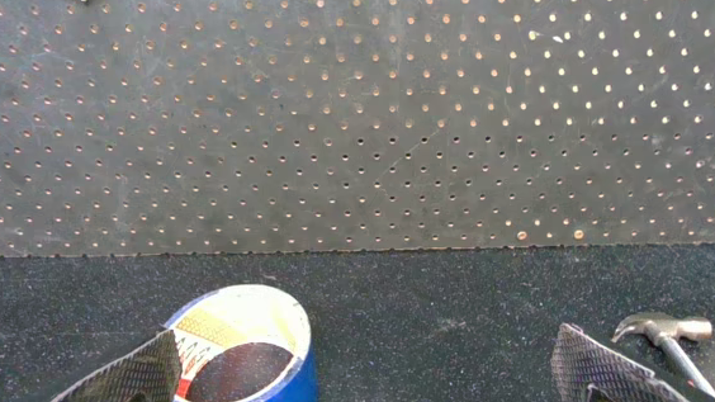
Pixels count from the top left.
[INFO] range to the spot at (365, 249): 38 cm
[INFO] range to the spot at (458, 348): 28 cm
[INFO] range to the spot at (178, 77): 33 cm
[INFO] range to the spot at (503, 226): 37 cm
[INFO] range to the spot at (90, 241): 39 cm
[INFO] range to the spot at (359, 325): 31 cm
